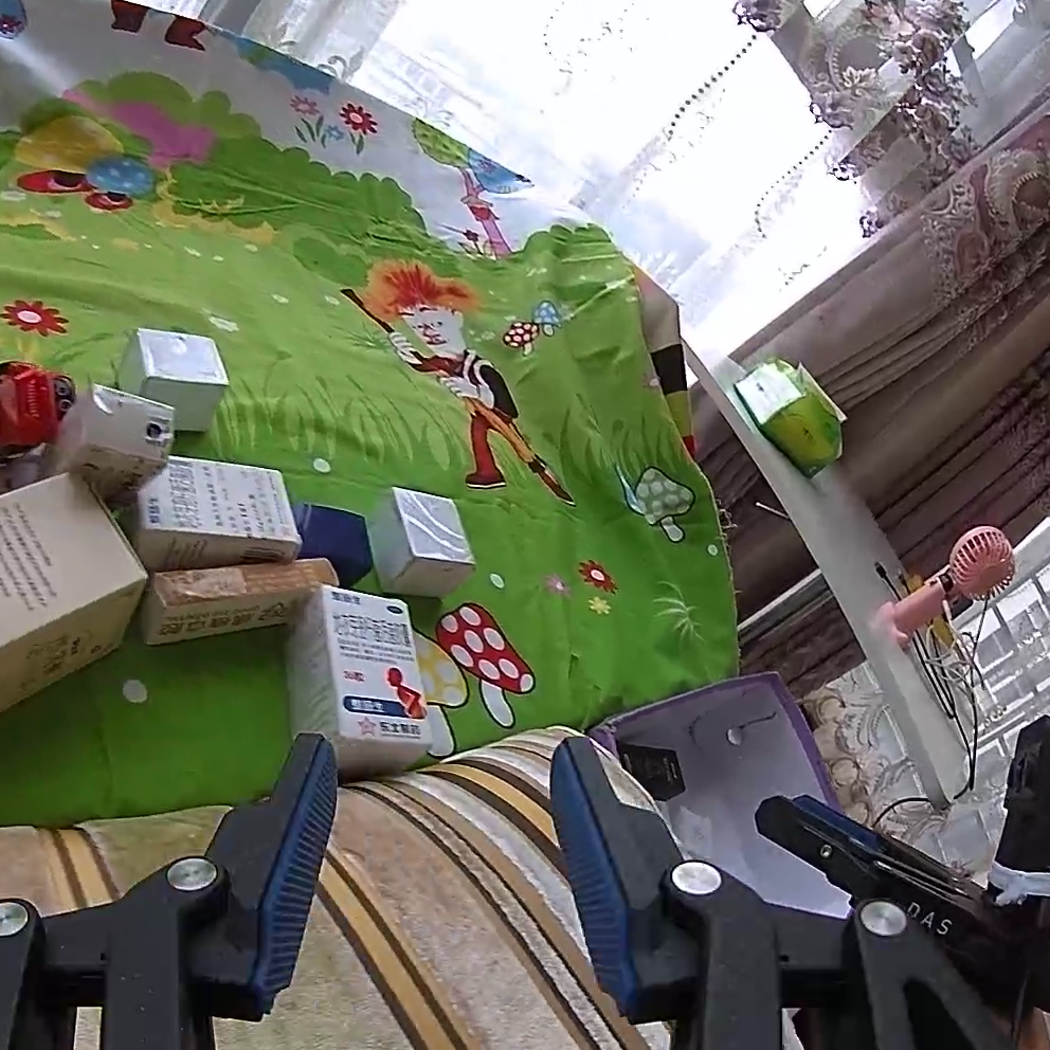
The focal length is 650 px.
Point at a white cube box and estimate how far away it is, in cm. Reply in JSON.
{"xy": [170, 366], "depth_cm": 28.1}
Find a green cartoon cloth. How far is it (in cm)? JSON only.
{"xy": [12, 170], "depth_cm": 33.2}
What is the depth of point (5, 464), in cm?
23.1
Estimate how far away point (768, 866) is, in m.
0.536
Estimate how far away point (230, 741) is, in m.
0.237
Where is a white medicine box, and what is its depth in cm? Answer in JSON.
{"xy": [417, 539], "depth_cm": 31.7}
